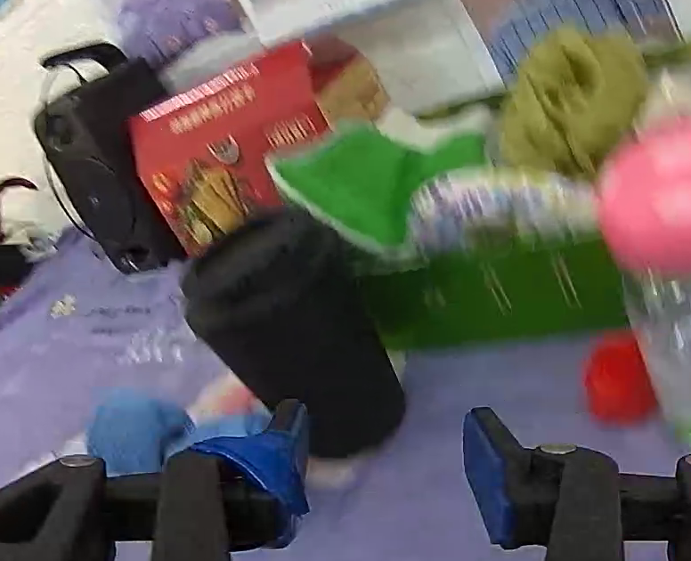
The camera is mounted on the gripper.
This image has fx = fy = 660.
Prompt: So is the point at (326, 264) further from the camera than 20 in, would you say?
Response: no

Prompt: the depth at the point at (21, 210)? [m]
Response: 1.00

